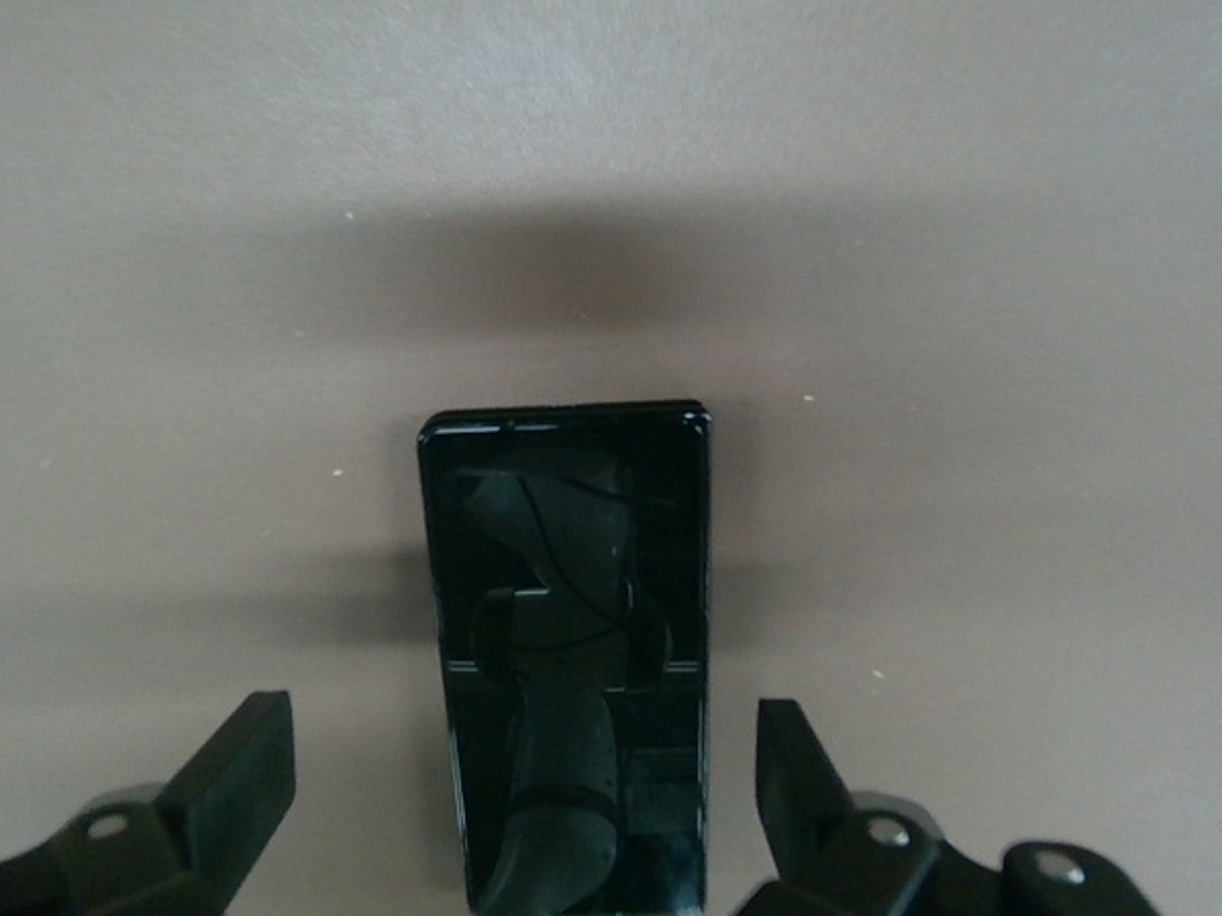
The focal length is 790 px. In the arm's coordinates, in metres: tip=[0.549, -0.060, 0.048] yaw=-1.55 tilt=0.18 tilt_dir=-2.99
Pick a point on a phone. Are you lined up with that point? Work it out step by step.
Phone: at (570, 653)
Spot straight below the gripper: (537, 616)
Gap right in the picture ≈ 0.008 m
Gap up in the picture ≈ -0.010 m
Picture right, in the arm's axes = (cos(yaw), sin(yaw)) = (cos(-1.55), sin(-1.55)) = (0.021, -1.000)
Picture up, in the arm's axes = (-sin(yaw), cos(yaw)) = (1.000, 0.021)
Move = gap right * picture right + gap up * picture up = 0.008 * (0.021, -1.000) + (-0.010) * (1.000, 0.021) = (-0.010, -0.008) m
Target = tip + move = (0.549, -0.060) + (-0.010, -0.008) = (0.539, -0.068) m
Length of the move = sqrt((-0.010)^2 + (-0.008)^2) = 0.013 m
Lined up (within 0.02 m)? 0.013 < 0.02, so yes
